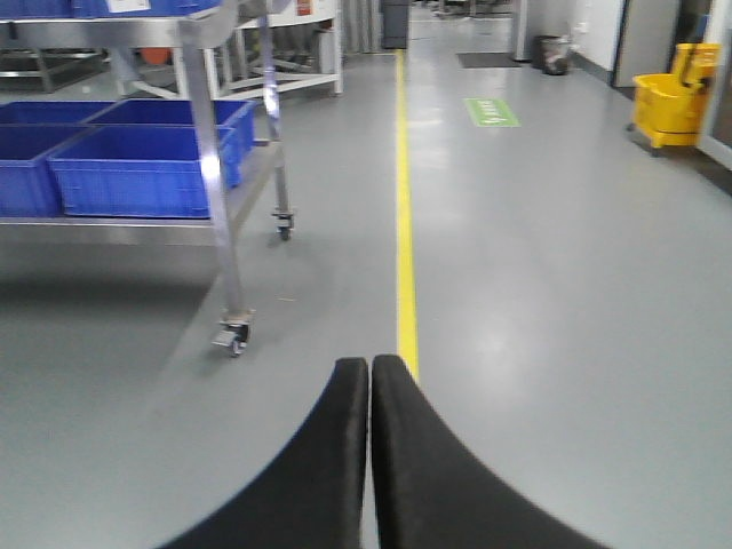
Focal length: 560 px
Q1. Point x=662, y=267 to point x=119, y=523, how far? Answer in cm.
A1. 185cm

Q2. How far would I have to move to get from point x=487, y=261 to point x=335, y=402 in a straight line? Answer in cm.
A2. 203cm

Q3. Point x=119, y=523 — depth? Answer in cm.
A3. 116cm

